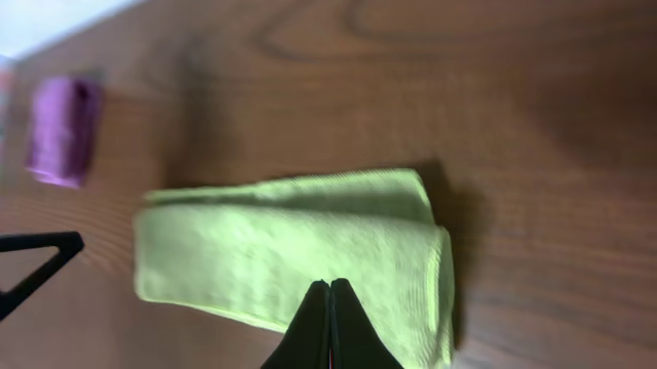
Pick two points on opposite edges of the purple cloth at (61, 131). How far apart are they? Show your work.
Real span ≈ 14.9 cm
Opposite edges: (52, 183), (71, 78)
Span in pixels = √((71 − 52)² + (183 − 78)²) = 107 px
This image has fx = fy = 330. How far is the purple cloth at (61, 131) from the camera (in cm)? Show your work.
Depth = focal length × real span / span in pixels = 330 × 14.9 / 107 = 46.0 cm
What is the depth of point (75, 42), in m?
0.536
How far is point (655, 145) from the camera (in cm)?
15.7
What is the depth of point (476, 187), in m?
0.197
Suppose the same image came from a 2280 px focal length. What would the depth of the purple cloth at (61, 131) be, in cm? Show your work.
Depth = focal length × real span / span in pixels = 2280 × 14.9 / 107 = 317.5 cm
